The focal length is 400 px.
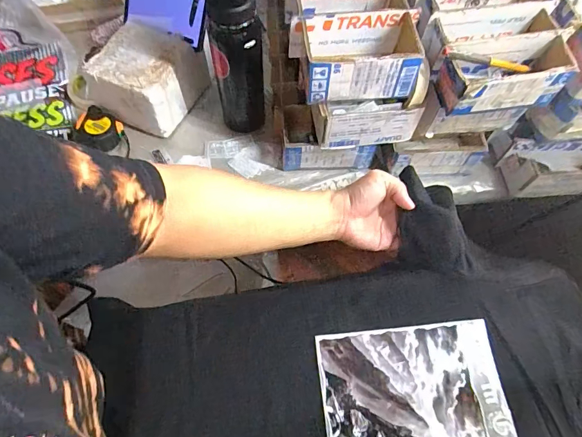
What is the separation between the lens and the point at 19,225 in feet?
0.763

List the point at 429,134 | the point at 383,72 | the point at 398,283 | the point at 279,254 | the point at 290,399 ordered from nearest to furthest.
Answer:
the point at 290,399 → the point at 398,283 → the point at 383,72 → the point at 429,134 → the point at 279,254

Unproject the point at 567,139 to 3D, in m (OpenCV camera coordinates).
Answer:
(0.447, -0.127, 0.637)

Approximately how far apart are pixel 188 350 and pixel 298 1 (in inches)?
20.20

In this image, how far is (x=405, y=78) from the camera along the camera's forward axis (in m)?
0.546

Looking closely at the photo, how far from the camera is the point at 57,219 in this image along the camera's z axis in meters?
0.254

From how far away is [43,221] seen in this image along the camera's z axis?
0.246 meters

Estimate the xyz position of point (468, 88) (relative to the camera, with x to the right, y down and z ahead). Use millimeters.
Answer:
(230, -168, 511)

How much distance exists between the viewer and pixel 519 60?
1.869 ft

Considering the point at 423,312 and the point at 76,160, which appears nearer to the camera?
the point at 76,160

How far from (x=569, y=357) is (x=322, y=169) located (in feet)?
1.434

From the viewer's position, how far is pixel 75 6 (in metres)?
0.810

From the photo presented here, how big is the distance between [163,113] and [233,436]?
51.8 cm

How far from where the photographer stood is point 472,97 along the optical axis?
0.524 metres

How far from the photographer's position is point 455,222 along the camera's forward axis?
0.498 m

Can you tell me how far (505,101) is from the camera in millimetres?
551

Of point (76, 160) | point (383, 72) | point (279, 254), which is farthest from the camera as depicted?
point (279, 254)

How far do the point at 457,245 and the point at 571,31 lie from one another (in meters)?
0.336

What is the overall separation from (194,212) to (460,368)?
33.3 cm

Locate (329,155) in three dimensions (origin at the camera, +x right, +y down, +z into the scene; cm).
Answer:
(6.6, -10.8, 67.6)

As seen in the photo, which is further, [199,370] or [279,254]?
[279,254]

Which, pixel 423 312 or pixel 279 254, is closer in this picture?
pixel 423 312

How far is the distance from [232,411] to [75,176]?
0.296 metres
